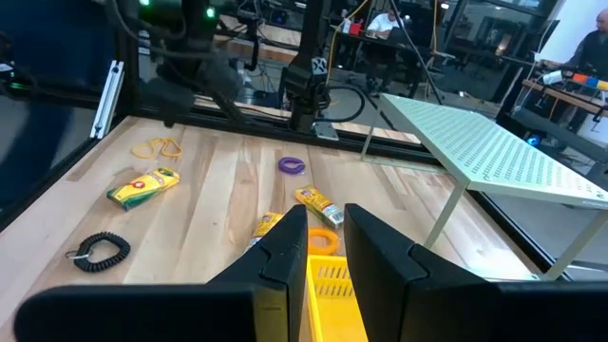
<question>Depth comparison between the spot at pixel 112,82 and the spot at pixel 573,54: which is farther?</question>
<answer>The spot at pixel 573,54</answer>
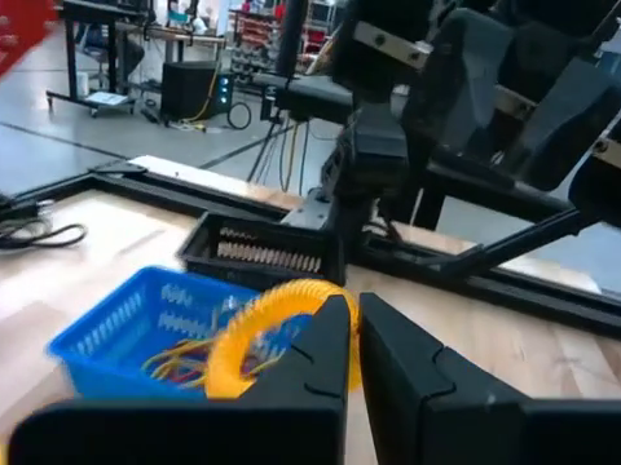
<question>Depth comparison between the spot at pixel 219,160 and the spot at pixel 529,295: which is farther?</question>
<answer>The spot at pixel 219,160</answer>
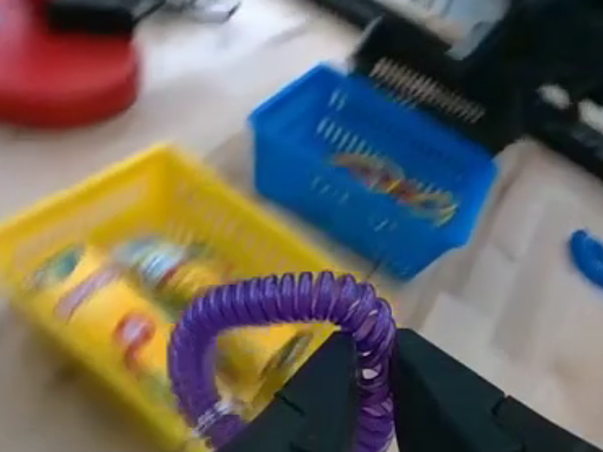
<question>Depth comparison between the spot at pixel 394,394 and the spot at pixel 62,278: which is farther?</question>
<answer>The spot at pixel 62,278</answer>
